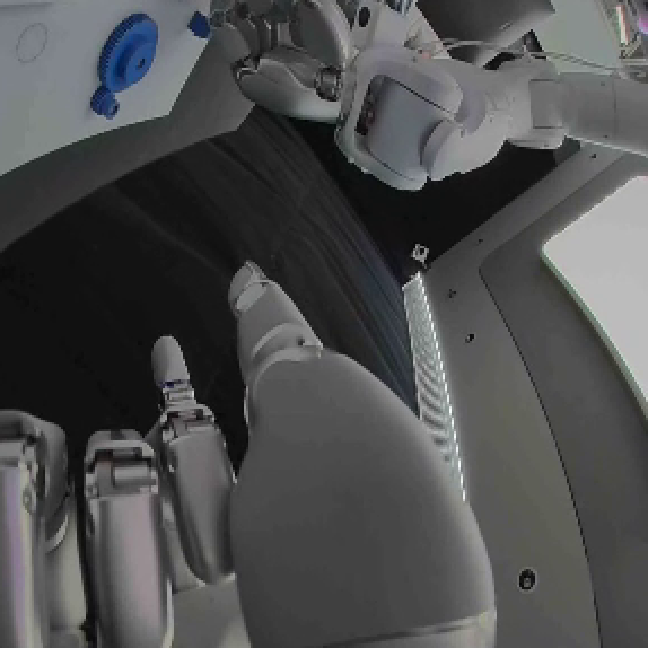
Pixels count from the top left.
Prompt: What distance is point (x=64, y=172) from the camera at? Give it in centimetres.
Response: Around 22.6 cm

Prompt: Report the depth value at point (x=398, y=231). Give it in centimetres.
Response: Around 322.1 cm

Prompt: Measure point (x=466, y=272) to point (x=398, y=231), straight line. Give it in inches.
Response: Around 30.5 in

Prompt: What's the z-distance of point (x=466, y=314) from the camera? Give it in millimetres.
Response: Around 2460 mm

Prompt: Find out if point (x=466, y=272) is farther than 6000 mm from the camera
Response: No

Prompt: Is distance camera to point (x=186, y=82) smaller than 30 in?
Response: Yes

